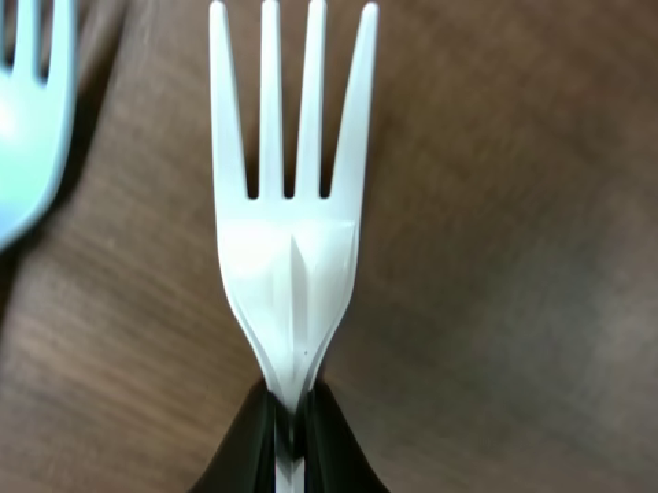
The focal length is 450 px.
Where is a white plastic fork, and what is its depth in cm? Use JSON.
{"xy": [285, 237], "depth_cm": 8.4}
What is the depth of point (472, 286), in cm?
9.2
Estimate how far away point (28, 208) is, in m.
0.079
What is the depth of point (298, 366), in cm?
9.0
